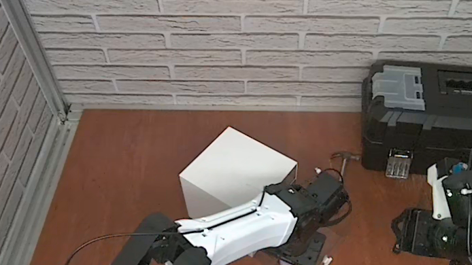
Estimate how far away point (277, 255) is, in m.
0.846
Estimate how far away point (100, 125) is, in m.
1.208
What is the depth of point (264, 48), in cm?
112.9
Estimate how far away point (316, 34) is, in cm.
110.1
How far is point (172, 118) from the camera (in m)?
1.202
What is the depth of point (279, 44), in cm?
112.3
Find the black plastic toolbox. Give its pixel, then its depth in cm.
(422, 117), 98.1 cm
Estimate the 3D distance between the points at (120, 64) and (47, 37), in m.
0.165
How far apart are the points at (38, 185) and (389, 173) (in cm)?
79.6
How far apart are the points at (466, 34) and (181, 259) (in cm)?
88.6
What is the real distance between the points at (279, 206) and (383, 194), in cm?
46.4
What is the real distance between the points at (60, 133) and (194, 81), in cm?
35.6
